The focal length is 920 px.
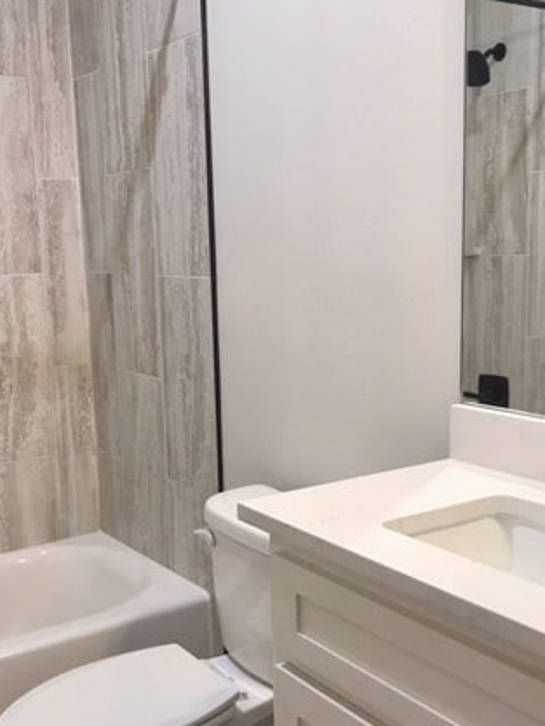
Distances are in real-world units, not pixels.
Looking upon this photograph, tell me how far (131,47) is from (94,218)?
21.5 inches

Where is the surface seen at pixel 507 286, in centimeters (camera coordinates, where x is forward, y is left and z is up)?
(158, -40, 13)

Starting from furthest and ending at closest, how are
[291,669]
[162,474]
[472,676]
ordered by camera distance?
[162,474], [291,669], [472,676]

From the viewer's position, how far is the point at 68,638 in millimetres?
2295

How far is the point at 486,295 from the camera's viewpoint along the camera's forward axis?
1.61 m

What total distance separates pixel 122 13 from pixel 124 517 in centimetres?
151

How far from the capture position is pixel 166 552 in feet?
8.89

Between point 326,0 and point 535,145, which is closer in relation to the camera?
point 535,145

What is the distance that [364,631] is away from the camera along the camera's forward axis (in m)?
1.18

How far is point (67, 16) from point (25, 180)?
520 mm

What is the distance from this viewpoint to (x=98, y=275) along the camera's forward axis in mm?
2893

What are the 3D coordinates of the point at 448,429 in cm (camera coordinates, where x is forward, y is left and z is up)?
(170, -32, -12)

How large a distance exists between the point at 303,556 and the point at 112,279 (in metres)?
1.71

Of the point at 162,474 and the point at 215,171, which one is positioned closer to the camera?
the point at 215,171

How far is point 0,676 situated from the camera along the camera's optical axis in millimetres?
2199

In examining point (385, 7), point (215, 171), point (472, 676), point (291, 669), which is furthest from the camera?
point (215, 171)

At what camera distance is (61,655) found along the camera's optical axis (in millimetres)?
2284

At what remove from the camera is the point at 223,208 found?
7.36 ft

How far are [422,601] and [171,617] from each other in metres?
1.52

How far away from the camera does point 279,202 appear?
80.7 inches

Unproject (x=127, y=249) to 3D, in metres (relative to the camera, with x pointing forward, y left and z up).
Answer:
(2.70, 0.42, 0.33)

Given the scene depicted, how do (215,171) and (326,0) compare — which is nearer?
(326,0)

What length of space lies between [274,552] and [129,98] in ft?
5.41
